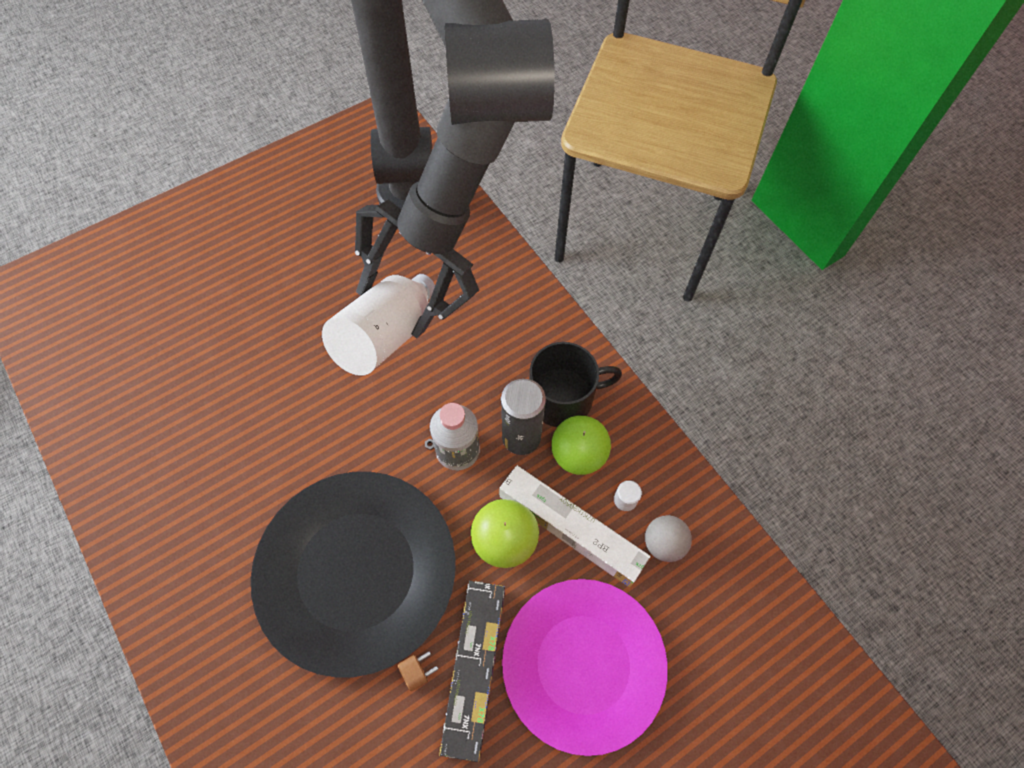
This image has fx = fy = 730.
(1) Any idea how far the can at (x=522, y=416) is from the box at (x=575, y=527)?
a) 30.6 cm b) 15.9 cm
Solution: b
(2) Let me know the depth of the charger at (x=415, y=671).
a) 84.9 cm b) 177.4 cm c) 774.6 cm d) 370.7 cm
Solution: a
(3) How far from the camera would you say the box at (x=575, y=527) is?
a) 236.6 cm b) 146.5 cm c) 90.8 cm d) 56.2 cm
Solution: c
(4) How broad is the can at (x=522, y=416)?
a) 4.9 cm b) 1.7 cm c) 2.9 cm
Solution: a
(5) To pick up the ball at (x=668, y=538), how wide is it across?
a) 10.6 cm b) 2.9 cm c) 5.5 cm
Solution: c
